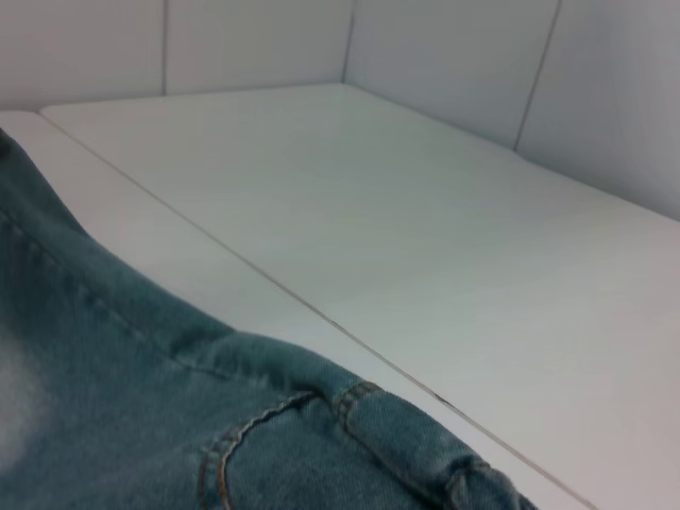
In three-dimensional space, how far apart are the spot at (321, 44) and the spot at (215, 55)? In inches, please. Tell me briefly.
Looks like 8.3 inches.
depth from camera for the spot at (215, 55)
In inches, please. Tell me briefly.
Around 39.6 inches.
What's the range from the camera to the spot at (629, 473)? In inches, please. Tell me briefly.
Around 17.0 inches.
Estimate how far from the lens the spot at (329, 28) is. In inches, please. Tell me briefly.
About 44.2 inches from the camera.
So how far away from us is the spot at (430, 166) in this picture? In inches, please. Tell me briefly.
Somewhere near 35.2 inches.
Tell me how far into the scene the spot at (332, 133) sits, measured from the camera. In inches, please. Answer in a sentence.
I'd estimate 37.7 inches.
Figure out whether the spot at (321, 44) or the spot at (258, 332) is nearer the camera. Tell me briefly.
The spot at (258, 332), by the look of it.
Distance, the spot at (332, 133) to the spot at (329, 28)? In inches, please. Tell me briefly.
Around 10.7 inches.
